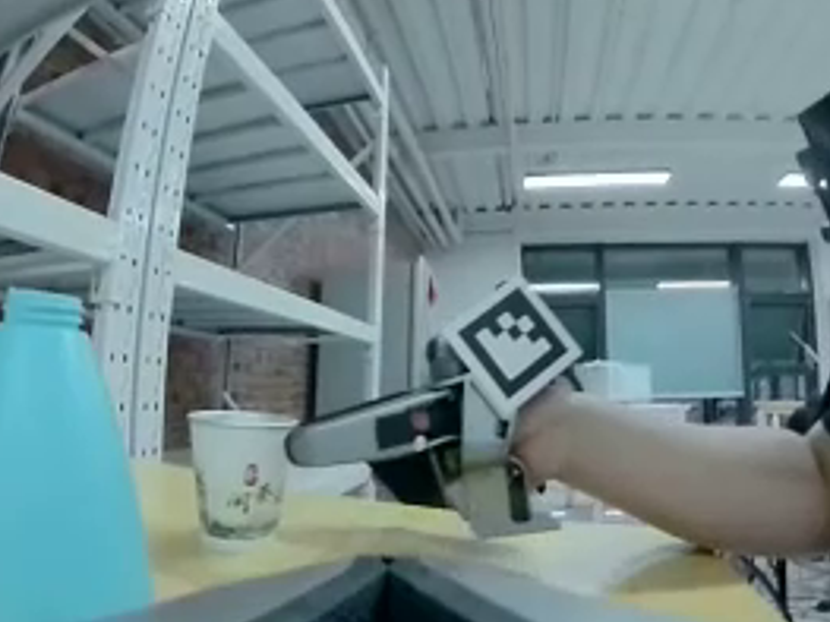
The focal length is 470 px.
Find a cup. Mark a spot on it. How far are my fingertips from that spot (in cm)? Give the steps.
Where the fingertips would meet: pixel (424, 545), depth ≈ 11.0 cm
Cup: pixel (235, 468), depth ≈ 28.7 cm
Forward = object depth - fingertip depth = 28.7 - 11.0 = 17.7 cm
Right of the fingertips ≈ -10.7 cm
Down from the fingertips ≈ 3.7 cm
Straight-line distance = √(forward² + right² + down²) = √(17.7² + (-10.7)² + 3.7²) = 21.0 cm
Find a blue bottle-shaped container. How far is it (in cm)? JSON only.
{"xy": [33, 462], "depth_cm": 11.5}
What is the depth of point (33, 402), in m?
0.12
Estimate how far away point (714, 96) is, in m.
2.78
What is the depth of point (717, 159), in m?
3.64
